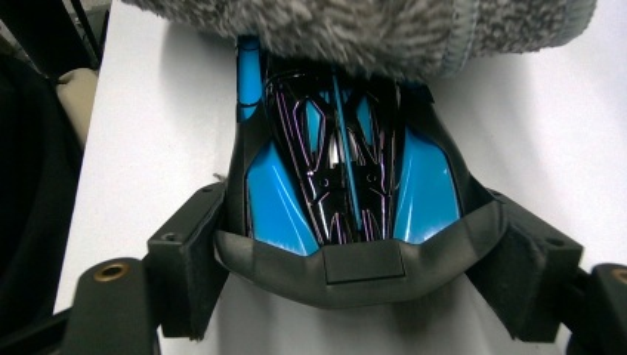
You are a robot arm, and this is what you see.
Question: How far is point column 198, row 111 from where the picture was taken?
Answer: 12.9cm.

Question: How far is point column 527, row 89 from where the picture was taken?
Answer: 12.7cm.

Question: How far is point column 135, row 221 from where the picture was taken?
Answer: 10.8cm.

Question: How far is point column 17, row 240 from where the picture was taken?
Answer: 17.2cm.

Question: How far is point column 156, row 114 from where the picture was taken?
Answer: 12.9cm.

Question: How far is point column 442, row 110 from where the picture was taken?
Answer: 12.4cm.

